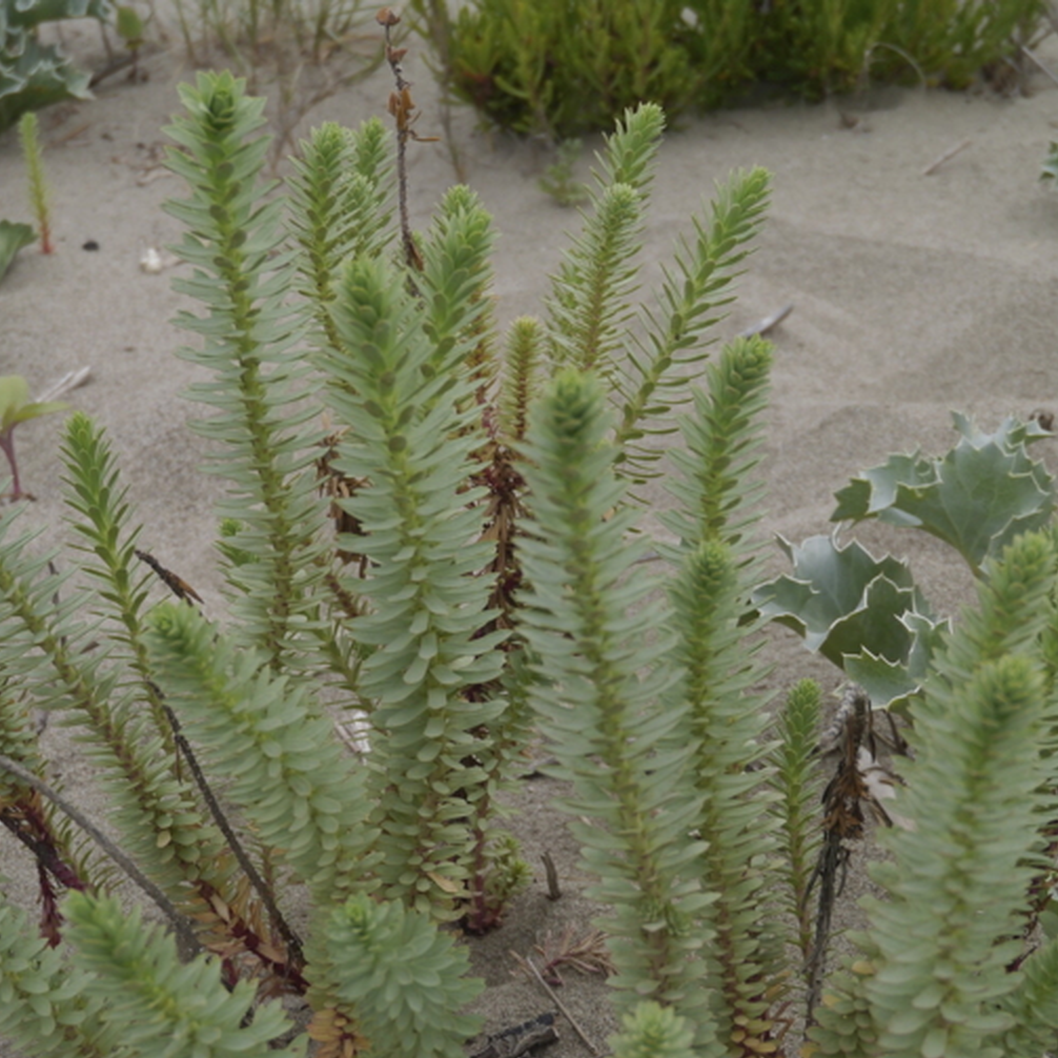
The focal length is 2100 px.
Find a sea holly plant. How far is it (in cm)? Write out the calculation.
Location: (886, 587)
Edges: (812, 648), (1038, 423)
Apparent size = sqrt((1038 - 812)**2 + (648 - 423)**2) = 319 px
Real size ~ 13.5 cm
Depth = focal length * real size / apparent size = 2100 * 13.5 / 319 = 88.9 cm
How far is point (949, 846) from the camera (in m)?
0.55
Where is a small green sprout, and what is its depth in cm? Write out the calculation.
Location: (36, 179)
Edges: (26, 114), (49, 253)
Apparent size = sqrt((49 - 26)**2 + (253 - 114)**2) = 141 px
Real size ~ 9.0 cm
Depth = focal length * real size / apparent size = 2100 * 9.0 / 141 = 134.0 cm
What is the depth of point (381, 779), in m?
0.65
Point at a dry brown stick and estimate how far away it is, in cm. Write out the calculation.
Location: (230, 831)
Edges: (148, 680), (299, 960)
Apparent size = sqrt((299 - 148)**2 + (960 - 680)**2) = 318 px
Real size ~ 10.6 cm
Depth = focal length * real size / apparent size = 2100 * 10.6 / 318 = 70.0 cm
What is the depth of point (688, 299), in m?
0.68
